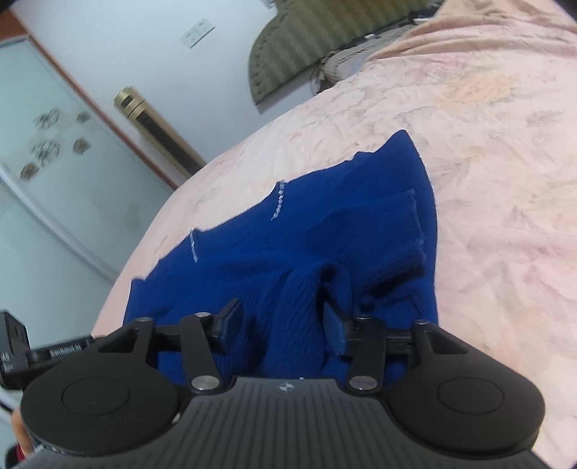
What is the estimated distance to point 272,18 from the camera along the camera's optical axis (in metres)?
1.010

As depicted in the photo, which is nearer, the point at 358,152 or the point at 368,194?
the point at 368,194

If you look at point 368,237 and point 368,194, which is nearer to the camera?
point 368,237

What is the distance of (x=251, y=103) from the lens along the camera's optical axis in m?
1.315

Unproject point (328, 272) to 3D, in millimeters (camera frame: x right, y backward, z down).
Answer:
(21, -136, 16)

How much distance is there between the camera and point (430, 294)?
123 mm

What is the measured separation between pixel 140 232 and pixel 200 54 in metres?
0.995

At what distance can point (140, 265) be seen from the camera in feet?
1.809

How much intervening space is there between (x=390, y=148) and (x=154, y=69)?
1526mm

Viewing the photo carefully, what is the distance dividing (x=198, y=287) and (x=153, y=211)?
4.425ft

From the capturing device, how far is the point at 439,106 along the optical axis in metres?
0.241

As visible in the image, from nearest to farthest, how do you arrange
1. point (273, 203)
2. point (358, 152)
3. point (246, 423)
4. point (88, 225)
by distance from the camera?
point (246, 423) → point (358, 152) → point (273, 203) → point (88, 225)

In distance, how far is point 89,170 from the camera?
3.544ft

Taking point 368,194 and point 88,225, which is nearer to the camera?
point 368,194

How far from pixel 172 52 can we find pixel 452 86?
1443 mm

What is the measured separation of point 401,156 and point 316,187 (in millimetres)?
103

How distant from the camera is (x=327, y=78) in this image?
40.85 inches

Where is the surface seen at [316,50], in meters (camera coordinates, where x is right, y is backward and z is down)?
(0.148, -1.094, -0.958)

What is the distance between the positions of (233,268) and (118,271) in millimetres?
1063

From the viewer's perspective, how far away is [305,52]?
43.42 inches

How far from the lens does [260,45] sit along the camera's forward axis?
42.54 inches

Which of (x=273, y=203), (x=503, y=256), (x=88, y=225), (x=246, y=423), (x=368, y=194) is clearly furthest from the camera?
(x=88, y=225)

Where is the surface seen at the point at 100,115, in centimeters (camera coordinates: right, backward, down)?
(-115.7, -123.6, -78.7)
